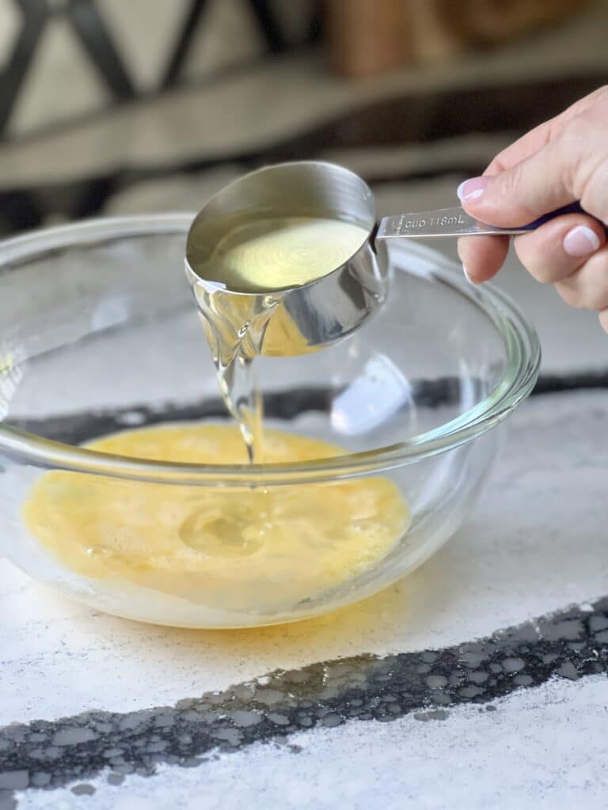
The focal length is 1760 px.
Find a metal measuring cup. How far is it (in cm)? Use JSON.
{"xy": [338, 287], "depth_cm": 64.6}
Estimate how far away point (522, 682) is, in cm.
61.3
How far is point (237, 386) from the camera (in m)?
0.70
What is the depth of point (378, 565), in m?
0.63
